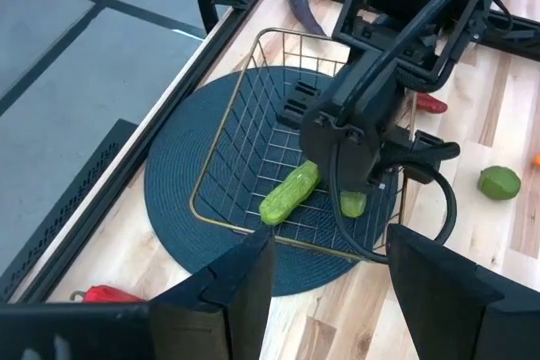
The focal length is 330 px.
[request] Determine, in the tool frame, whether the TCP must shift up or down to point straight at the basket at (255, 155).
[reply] down
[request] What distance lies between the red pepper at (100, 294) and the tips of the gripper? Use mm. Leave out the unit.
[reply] 396
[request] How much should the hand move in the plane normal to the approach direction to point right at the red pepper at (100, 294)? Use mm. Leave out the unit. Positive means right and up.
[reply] -254, -205
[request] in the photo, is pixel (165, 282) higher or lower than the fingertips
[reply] lower
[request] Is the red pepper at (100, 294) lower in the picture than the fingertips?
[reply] yes
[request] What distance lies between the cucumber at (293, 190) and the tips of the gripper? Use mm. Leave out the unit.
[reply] 331
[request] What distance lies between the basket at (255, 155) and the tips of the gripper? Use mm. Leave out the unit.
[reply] 407
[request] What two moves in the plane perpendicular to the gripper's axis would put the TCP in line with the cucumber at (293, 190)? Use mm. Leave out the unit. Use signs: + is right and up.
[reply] -20, -103
